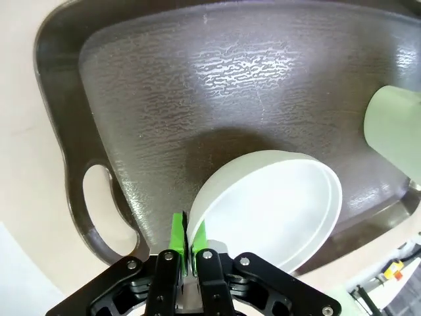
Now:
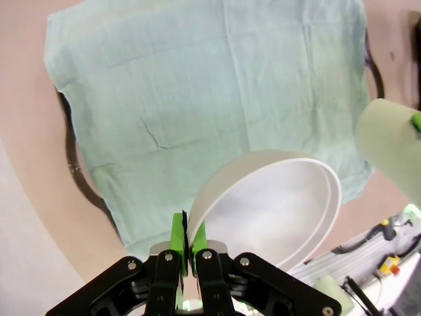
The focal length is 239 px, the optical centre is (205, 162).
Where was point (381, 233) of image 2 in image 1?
hidden
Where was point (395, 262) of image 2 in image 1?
[399, 267]
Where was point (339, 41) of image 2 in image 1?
out of view
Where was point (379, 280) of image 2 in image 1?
[382, 284]
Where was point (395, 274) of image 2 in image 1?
[398, 279]
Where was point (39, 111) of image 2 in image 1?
[17, 126]
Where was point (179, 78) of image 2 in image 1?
[255, 87]
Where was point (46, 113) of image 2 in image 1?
[27, 130]
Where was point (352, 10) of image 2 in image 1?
out of view
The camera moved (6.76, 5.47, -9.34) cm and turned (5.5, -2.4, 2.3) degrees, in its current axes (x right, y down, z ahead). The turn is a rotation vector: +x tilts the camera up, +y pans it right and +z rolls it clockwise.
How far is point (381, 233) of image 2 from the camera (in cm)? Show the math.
Same point in image 1: hidden, so can't triangulate
Depth ≈ 68.0 cm
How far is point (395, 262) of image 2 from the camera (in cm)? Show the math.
Same point in image 1: (399, 267)
Lens distortion: too large to triangulate
Depth ≈ 71.9 cm
